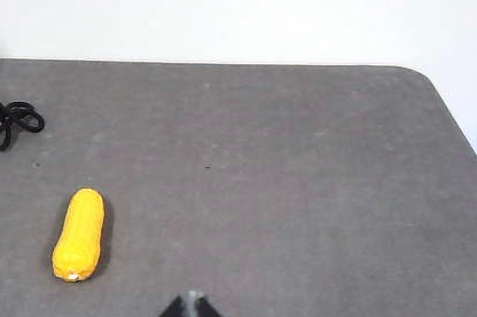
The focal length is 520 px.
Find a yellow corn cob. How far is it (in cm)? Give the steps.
Position in the image: (78, 236)
Endpoints: (62, 229), (102, 243)
Size in pixels = sqrt((102 - 62)**2 + (243 - 229)**2) = 42 px
Physical size ~ 4.4 cm
Distance = focal length * physical size / size in pixels = 520 * 4.4 / 42 = 54.5 cm
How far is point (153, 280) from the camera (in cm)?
54.1
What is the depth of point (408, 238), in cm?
59.6
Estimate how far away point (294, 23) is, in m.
0.836
